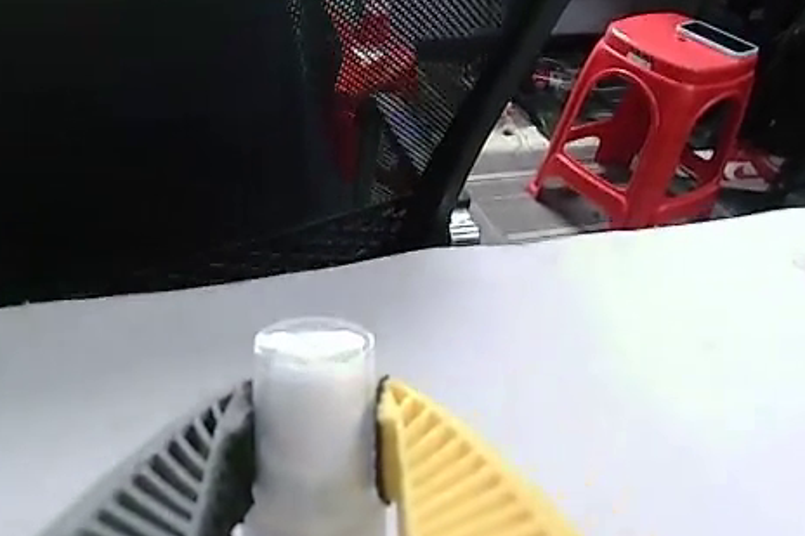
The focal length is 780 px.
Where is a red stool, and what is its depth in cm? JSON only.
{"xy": [665, 113], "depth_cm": 154.1}
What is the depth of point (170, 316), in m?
0.406
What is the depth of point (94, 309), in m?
0.406
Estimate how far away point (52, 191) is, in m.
0.519
